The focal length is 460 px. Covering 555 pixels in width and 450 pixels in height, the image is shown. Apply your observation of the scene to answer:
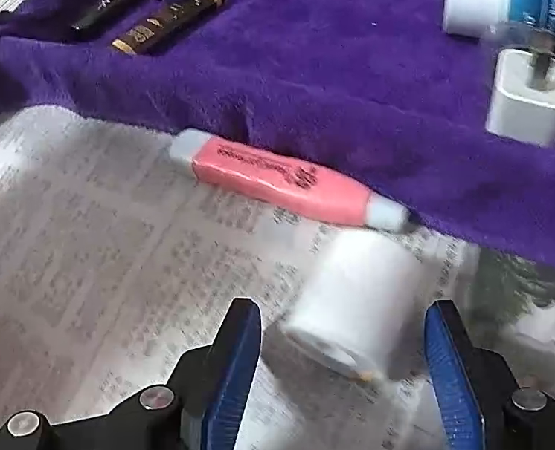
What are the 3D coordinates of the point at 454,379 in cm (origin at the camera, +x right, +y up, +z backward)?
(3.6, -3.3, -8.6)

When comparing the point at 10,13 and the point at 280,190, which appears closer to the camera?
the point at 280,190

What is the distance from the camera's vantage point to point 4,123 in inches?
8.69

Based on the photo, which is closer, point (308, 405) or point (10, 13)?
point (308, 405)

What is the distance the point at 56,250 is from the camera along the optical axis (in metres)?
0.166

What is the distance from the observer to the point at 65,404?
13.1cm

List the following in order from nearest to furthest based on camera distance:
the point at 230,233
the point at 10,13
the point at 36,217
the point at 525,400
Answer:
the point at 525,400, the point at 230,233, the point at 36,217, the point at 10,13

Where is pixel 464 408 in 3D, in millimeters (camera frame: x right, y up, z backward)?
(34, -36, -77)

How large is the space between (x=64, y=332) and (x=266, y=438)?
0.261ft

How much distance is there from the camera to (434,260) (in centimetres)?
13.6

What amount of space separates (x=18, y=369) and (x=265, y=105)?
12.6cm

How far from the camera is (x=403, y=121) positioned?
0.119 meters

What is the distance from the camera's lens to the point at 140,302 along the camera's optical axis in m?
0.147

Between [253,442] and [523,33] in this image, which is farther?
[523,33]

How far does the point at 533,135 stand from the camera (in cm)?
13.0

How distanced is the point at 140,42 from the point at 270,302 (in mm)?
146

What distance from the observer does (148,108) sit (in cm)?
17.3

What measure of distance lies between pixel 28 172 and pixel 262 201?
0.397 feet

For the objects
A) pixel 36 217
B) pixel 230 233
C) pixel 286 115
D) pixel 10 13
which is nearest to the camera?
pixel 286 115

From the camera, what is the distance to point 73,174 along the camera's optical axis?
0.611ft

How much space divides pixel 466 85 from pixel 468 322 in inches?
3.84

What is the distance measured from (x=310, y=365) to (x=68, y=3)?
25.0 cm

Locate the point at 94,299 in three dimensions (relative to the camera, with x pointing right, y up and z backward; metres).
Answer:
(-0.065, -0.027, -0.151)
